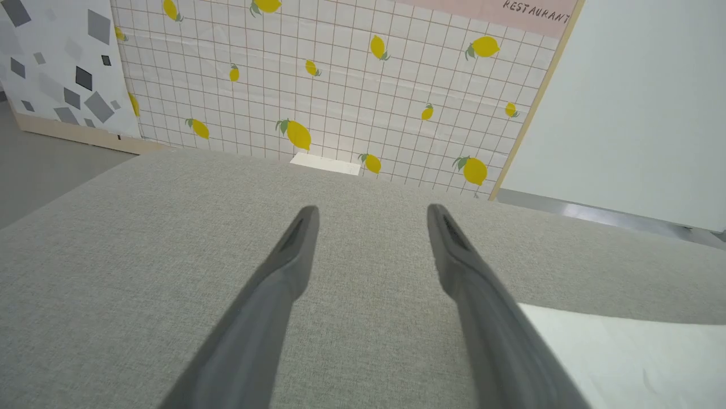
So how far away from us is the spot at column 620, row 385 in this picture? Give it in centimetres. Approx. 19.7 cm.
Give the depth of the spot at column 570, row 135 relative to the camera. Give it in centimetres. Approx. 101.3 cm.
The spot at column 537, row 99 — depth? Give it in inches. Approx. 31.2 in.
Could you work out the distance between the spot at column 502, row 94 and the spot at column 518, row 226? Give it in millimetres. Approx. 574 mm.
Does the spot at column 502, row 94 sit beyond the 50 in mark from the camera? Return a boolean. False
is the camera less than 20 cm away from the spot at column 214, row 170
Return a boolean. False
